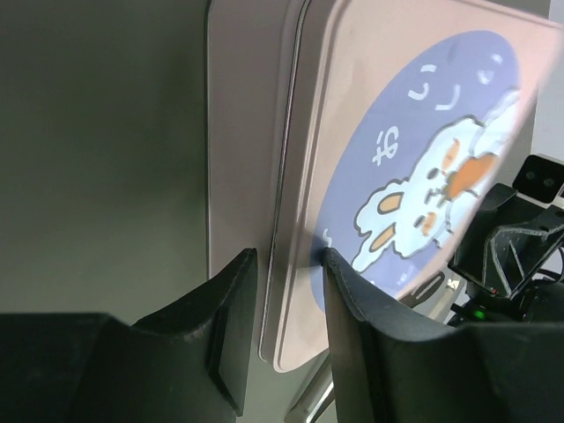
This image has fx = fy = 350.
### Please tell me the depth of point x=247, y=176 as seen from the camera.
14.5 cm

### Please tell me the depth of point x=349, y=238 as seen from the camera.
16.3 cm

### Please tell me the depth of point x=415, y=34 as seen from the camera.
12.5 cm

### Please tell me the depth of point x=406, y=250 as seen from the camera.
21.8 cm

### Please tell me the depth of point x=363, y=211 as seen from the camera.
16.1 cm

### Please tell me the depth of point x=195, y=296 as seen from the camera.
9.3 cm

